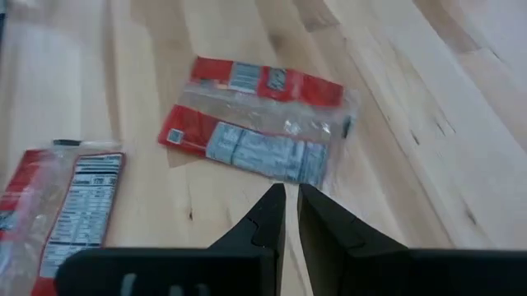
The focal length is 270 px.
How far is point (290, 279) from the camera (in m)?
0.206
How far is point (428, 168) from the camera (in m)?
0.246
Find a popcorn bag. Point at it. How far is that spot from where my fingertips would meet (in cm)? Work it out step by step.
Where the fingertips would meet: pixel (292, 195), depth ≈ 10.9 cm
Popcorn bag: pixel (260, 117), depth ≈ 26.8 cm
Ahead = object depth - fingertip depth = 26.8 - 10.9 = 15.9 cm
Right of the fingertips ≈ -1.6 cm
Down from the fingertips ≈ -5.0 cm
Total distance = √(ahead² + right² + down²) = √(15.9² + (-1.6)² + (-5.0)²) = 16.7 cm
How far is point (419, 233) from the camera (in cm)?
22.0
